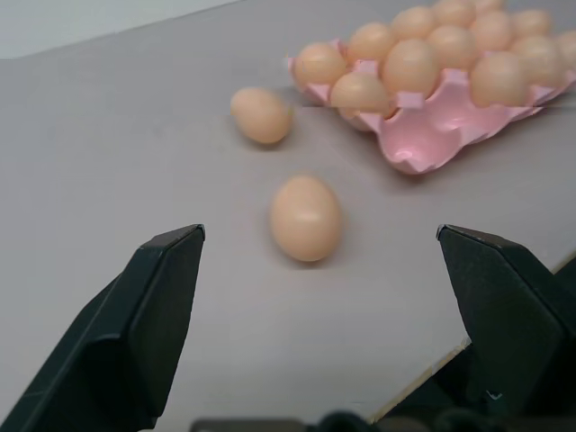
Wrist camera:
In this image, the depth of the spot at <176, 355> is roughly 7.7cm.
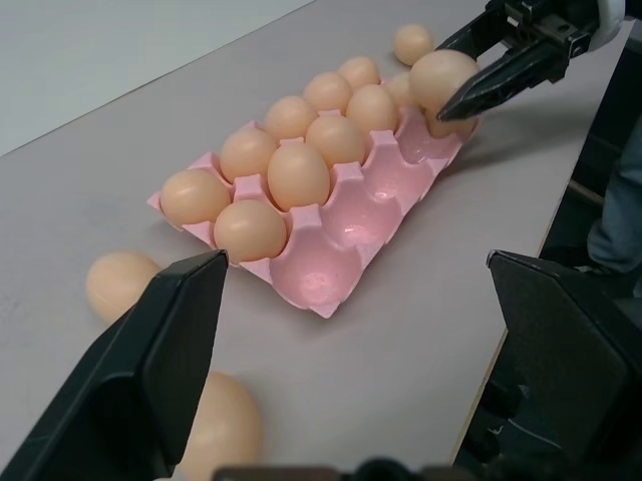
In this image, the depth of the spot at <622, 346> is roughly 6.2cm.
